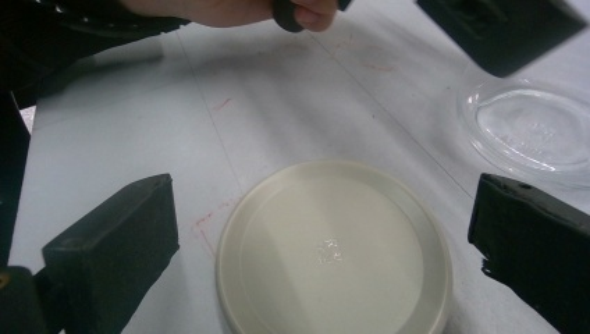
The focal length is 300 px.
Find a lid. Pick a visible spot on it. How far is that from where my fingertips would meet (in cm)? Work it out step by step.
Where the fingertips would meet: at (318, 184), depth ≈ 11.2 cm
Lid: at (334, 251), depth ≈ 12.1 cm
Forward = object depth − fingertip depth = 12.1 − 11.2 = 0.9 cm
Right of the fingertips ≈ 0.7 cm
Down from the fingertips ≈ 2.7 cm
Straight-line distance = √(forward² + right² + down²) = √(0.9² + 0.7² + 2.7²) = 2.9 cm
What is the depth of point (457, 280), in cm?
11.7
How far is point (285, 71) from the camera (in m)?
0.206
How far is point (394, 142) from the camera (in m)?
0.161
